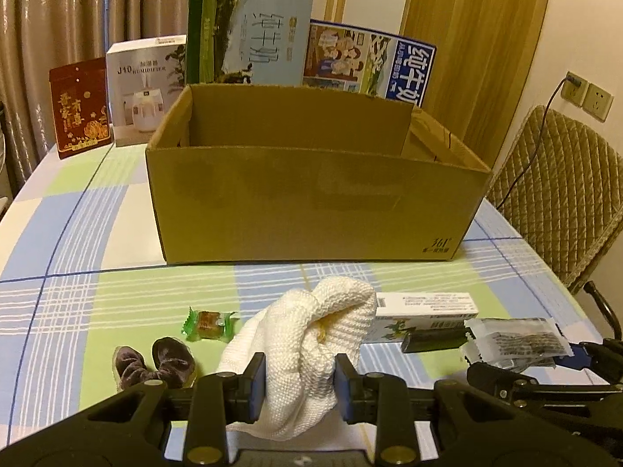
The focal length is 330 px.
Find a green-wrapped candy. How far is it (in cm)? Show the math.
Position in the image: (209, 325)
Edge pixels: (208, 339), (211, 311)
Apparent span = √((211 - 208)² + (339 - 311)²) = 28 px
True span ≈ 2.4 cm
Distance = focal length × true span / apparent span = 330 × 2.4 / 28 = 28.3 cm
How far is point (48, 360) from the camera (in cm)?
22.3
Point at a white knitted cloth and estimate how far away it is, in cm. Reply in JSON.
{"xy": [311, 340], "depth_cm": 14.4}
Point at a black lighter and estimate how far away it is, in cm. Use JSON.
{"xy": [433, 340], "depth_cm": 27.7}
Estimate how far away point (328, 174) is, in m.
0.271
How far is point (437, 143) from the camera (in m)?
0.380
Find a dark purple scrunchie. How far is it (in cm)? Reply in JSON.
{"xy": [173, 362], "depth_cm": 21.2}
